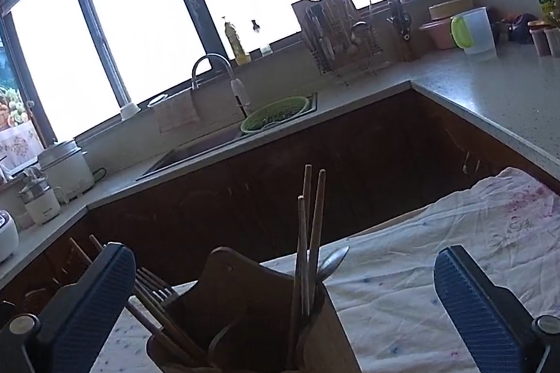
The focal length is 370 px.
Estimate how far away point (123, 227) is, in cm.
148.3
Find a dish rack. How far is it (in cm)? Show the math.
Pixel: (335, 30)
Edge pixels: (305, 45), (372, 19)
Size in the image = √((372 - 305)² + (45 - 19)²) = 72 px
True size ≈ 31.5 cm
Depth = focal length × true size / size in the image = 370 × 31.5 / 72 = 161.9 cm
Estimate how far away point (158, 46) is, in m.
2.03
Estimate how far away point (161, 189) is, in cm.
141.2
